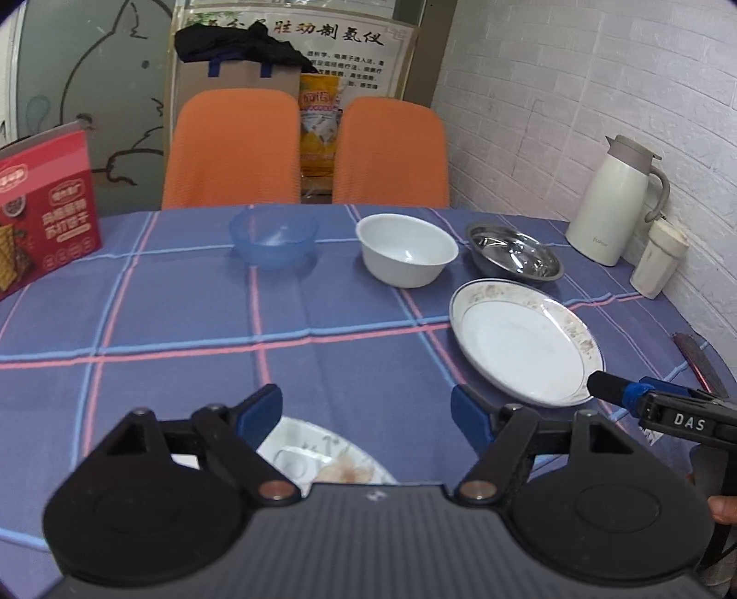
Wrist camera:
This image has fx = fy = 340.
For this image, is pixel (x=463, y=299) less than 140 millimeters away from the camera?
No
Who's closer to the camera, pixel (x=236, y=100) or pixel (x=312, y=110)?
pixel (x=236, y=100)
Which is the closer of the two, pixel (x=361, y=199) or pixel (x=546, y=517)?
pixel (x=546, y=517)
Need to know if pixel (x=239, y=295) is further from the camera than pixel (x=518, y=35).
No
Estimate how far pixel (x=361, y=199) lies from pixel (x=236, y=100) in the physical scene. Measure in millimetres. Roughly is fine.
452
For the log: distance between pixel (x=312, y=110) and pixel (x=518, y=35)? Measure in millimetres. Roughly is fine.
761
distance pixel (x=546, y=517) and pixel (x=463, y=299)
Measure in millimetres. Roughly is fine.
302
